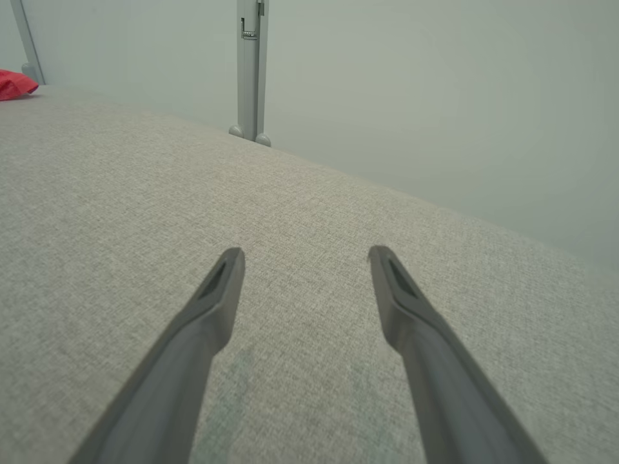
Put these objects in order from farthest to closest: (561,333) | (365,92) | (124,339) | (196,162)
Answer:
1. (365,92)
2. (196,162)
3. (561,333)
4. (124,339)

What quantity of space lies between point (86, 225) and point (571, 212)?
0.583m

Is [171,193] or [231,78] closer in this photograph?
[171,193]

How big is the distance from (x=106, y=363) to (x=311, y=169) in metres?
0.218

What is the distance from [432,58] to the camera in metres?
0.467

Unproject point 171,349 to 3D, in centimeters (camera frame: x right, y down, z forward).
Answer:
(-3.0, 2.6, 6.8)

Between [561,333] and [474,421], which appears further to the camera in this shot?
[561,333]

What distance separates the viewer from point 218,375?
117 mm

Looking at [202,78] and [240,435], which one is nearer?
[240,435]

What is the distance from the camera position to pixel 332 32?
1.712ft

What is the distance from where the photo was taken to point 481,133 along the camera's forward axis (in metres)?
0.480

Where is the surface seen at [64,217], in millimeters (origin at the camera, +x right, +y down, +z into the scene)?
(-141, -8, 175)

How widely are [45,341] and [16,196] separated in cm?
12.4

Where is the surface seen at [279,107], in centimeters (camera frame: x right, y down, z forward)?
(-6.1, -25.1, 64.3)

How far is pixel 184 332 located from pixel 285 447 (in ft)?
0.192

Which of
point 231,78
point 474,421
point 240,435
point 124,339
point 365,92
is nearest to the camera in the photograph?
point 474,421

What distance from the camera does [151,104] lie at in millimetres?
823

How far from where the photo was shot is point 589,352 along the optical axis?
6.06 inches

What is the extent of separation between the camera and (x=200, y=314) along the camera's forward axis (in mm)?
77

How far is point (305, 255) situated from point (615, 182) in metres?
0.481

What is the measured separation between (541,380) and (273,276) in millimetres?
125

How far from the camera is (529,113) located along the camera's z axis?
0.438m

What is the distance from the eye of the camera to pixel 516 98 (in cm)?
43.8
